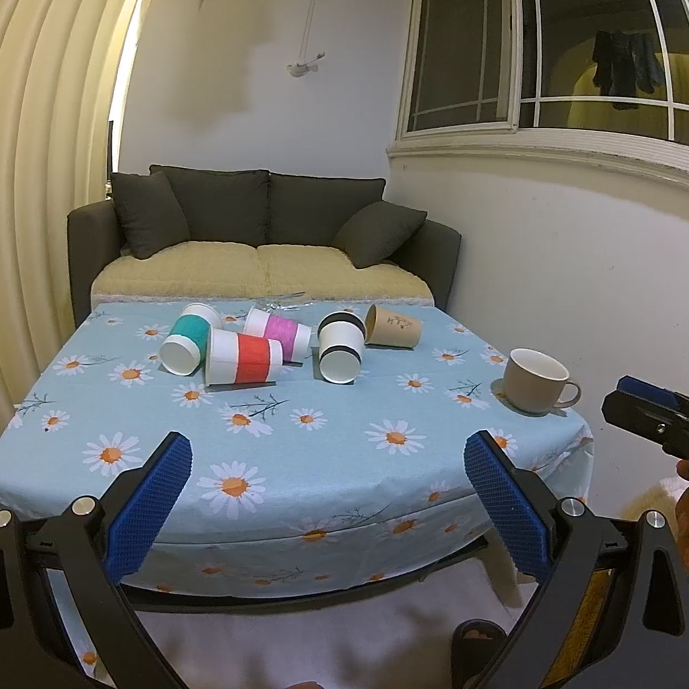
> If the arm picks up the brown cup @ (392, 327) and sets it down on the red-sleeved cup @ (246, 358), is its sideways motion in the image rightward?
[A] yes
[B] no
[B]
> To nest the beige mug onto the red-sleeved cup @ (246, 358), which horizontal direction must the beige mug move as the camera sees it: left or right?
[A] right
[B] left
[B]
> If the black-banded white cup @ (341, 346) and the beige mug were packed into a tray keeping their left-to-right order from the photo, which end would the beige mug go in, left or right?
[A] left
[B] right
[B]
